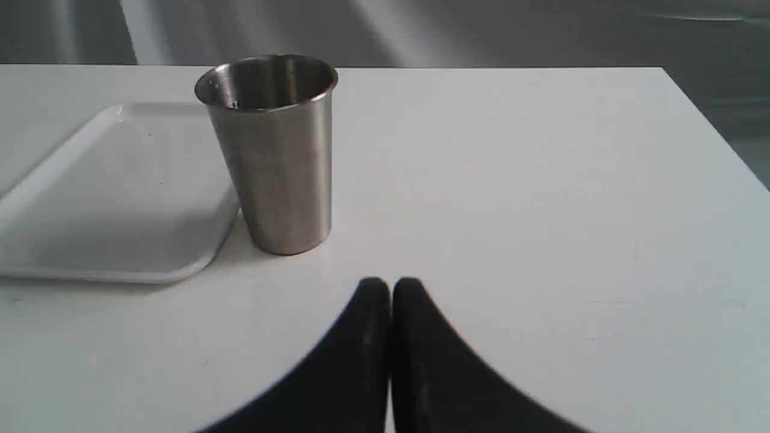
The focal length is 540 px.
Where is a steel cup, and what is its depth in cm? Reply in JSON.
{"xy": [274, 150], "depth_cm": 32.9}
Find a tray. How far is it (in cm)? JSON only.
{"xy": [113, 199], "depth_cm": 44.5}
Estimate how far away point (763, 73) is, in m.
1.193
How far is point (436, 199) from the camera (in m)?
0.448
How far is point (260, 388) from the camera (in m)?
0.296
